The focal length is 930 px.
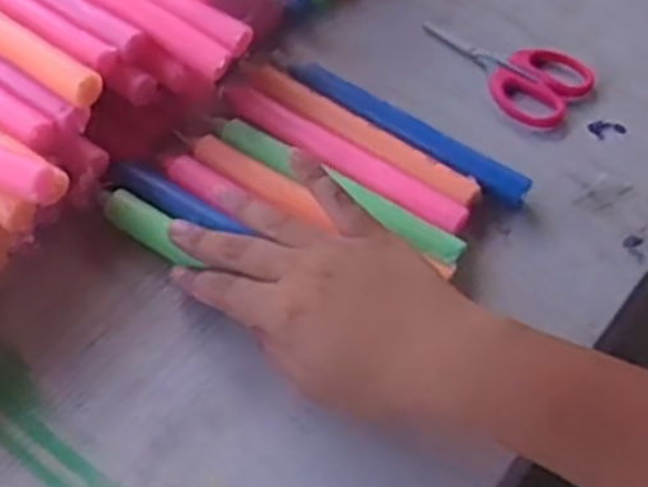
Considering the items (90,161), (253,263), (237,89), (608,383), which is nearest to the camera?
(608,383)

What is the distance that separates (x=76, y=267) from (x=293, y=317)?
13.7 centimetres

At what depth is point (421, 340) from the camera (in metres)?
0.403

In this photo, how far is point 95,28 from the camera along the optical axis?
0.507m

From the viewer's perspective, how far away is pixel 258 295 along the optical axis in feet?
1.424

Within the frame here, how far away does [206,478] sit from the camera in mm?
434

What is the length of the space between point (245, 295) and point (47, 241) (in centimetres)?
13.0

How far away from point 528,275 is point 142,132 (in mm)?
231

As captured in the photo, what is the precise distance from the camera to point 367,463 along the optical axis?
437 mm

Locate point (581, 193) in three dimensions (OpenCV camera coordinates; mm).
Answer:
(143, -28, 530)

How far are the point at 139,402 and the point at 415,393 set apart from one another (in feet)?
0.447

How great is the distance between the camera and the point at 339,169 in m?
0.521

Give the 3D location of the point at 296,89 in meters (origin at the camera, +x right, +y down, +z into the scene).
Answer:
(-0.016, -0.092, 0.551)

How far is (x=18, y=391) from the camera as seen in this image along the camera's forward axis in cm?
45.4

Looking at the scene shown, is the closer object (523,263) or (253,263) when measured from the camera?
(253,263)

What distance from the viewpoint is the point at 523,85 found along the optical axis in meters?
0.566

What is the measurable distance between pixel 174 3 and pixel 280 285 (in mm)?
189

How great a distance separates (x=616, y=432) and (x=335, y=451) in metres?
0.124

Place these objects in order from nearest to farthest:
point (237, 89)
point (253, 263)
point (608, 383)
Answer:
point (608, 383), point (253, 263), point (237, 89)

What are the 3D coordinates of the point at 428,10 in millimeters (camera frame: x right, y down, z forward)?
(68, -152, 608)

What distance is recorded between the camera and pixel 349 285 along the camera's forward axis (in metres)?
0.418

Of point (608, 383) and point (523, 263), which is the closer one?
point (608, 383)

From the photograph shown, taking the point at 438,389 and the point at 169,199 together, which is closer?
the point at 438,389
